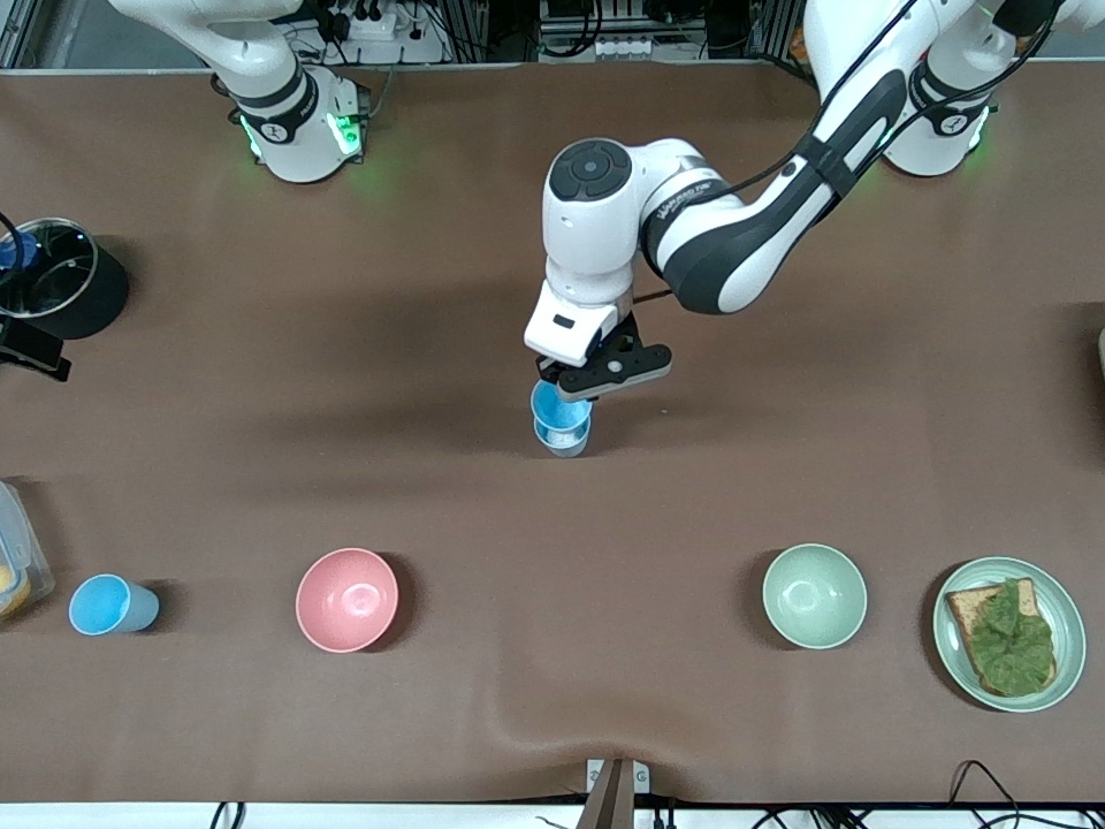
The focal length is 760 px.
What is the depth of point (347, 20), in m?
2.25
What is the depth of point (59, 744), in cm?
98.1
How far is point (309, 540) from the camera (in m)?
1.07
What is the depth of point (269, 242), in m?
1.24
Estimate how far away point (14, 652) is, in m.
1.02
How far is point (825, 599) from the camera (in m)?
1.02
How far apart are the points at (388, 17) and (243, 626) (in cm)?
196.5
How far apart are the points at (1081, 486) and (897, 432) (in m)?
0.26
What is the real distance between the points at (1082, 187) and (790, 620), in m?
0.88
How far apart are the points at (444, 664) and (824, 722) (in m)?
0.50
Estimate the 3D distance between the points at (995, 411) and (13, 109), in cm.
172.0
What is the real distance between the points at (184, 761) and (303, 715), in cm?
15.5
